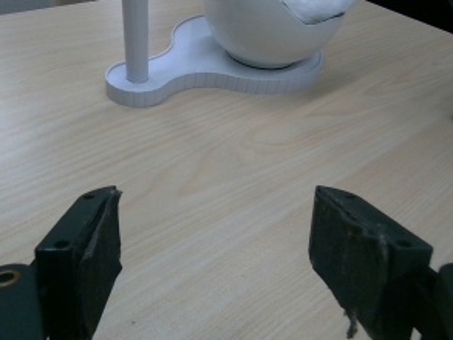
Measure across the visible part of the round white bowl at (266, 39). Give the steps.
Real size ≈ 10.9 cm
Edge pixels: (212, 34), (333, 34)
Apparent size = 333 - 212 = 121 px
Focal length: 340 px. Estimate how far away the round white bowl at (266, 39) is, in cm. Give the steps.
Distance from the camera = focal length · real size / apparent size = 340 · 10.9 / 121 = 30.6 cm
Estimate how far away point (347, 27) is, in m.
0.473
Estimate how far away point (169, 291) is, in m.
0.182
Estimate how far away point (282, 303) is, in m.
0.183
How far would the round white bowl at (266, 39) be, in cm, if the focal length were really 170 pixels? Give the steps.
Distance from the camera = focal length · real size / apparent size = 170 · 10.9 / 121 = 15.3 cm
